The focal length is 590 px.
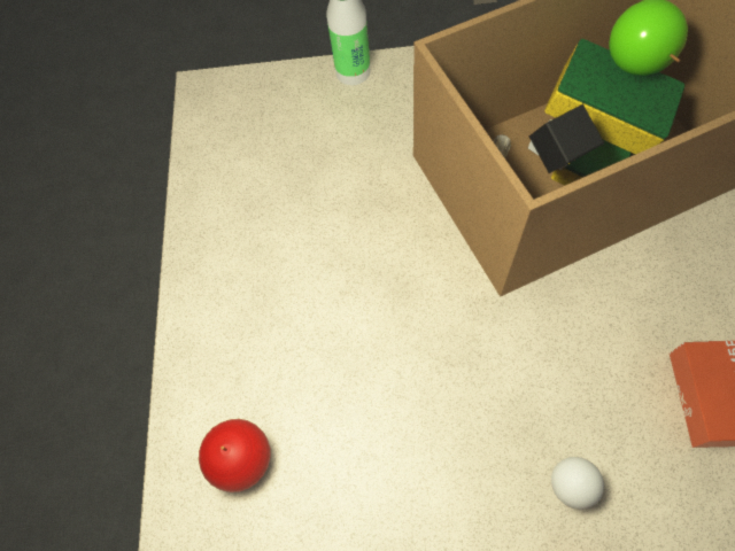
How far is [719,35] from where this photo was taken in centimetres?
58.2

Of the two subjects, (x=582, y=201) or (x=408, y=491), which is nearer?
(x=582, y=201)

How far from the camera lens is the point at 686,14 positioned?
1.998ft

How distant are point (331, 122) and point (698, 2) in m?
0.406

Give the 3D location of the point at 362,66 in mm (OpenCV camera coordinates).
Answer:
(-6, -255, 718)

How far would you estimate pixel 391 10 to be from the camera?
77.47 inches

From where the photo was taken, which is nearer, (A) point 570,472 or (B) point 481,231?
(A) point 570,472

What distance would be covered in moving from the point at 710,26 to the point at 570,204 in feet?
0.927

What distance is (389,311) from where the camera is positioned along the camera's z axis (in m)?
0.607

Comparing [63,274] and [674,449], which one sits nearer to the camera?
[674,449]

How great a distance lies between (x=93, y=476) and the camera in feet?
4.525

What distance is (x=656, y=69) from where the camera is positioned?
0.544 m

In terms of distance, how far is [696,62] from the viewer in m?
0.622

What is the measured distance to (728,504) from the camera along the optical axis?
510mm

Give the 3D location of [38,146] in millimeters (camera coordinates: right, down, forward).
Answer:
(-1015, -399, 1818)

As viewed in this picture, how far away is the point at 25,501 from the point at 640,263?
141.9 centimetres

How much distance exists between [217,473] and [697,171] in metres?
0.507
